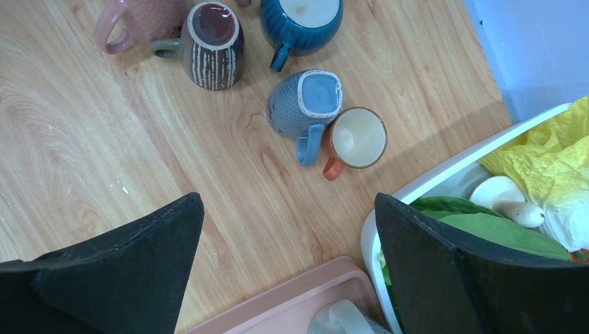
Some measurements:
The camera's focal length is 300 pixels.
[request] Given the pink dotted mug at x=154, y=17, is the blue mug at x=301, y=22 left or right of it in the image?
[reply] right
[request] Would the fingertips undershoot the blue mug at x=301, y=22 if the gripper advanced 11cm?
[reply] Yes.
